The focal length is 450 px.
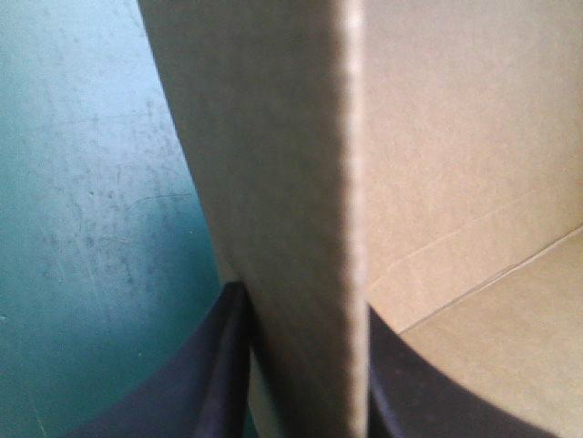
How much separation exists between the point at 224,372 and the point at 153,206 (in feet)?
0.704

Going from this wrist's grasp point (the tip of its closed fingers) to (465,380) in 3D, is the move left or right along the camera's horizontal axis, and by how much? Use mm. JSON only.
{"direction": "right", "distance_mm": 78}

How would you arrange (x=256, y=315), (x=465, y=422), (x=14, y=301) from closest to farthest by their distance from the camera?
(x=465, y=422) < (x=256, y=315) < (x=14, y=301)

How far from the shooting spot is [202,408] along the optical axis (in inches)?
2.58

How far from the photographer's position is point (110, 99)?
0.287 meters

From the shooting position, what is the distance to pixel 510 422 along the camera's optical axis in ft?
0.196

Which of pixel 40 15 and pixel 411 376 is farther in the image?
pixel 40 15

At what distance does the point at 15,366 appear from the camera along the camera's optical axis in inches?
9.14

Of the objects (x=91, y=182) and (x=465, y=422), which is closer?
(x=465, y=422)

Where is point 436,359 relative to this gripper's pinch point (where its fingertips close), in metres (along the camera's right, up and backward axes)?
(0.069, -0.046, -0.096)

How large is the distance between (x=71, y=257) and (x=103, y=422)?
21.5 centimetres

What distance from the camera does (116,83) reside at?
0.291 m

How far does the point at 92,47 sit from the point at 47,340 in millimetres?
180

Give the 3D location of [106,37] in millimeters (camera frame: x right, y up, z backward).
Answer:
(-119, 104, -298)

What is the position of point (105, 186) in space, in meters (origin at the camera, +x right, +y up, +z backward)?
(-0.109, 0.006, -0.271)

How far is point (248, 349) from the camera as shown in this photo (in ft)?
0.335

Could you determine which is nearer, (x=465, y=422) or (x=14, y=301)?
(x=465, y=422)

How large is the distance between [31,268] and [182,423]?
22.4 cm

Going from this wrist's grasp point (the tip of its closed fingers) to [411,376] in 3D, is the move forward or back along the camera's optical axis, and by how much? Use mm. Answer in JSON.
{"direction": "back", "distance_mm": 46}

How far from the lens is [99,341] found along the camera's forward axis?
247mm

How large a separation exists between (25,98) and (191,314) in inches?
6.37

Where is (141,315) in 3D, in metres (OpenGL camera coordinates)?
(-0.083, -0.067, -0.257)

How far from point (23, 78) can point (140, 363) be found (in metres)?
0.182

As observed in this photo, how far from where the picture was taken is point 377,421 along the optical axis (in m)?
0.064

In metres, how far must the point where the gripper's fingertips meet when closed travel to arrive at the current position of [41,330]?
0.183

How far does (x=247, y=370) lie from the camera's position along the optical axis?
0.102 m

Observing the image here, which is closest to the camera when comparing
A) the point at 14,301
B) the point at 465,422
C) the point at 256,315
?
the point at 465,422
